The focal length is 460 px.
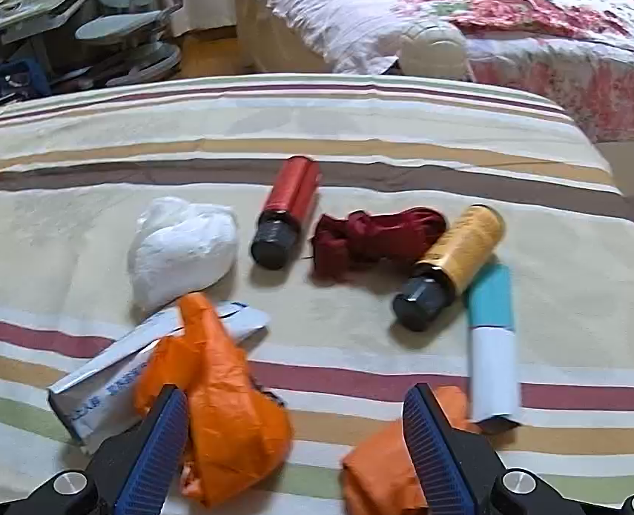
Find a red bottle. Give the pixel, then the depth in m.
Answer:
(288,210), 0.219 m

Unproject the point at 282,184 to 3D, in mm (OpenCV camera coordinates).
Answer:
(-18, -38, 235)

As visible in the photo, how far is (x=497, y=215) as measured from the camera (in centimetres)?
20.7

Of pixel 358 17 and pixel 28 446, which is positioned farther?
pixel 358 17

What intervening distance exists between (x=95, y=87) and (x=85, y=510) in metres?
2.422

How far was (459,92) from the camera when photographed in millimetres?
374

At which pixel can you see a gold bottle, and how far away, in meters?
(455,264), 0.187 meters

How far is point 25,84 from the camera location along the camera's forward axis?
1.568 m

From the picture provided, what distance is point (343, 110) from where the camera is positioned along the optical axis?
345 mm

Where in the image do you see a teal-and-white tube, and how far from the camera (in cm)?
(492, 350), 16.6 cm

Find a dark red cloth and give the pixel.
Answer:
(369, 239)

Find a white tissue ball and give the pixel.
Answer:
(183, 250)

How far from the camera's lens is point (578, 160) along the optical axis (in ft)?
0.966

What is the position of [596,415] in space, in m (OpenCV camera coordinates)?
(0.115, 0.062, 0.153)

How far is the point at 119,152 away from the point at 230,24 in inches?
105.08

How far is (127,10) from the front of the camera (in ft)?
6.775

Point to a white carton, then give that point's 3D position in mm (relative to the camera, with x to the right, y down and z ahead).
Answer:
(117,377), at (-68, 41, 142)

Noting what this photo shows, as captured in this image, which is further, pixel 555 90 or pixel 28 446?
pixel 555 90

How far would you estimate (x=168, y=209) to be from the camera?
0.194 metres

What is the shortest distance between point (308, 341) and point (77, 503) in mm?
127

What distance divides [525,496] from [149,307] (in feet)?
0.542

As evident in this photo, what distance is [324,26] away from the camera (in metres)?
0.668

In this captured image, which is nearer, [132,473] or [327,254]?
[132,473]
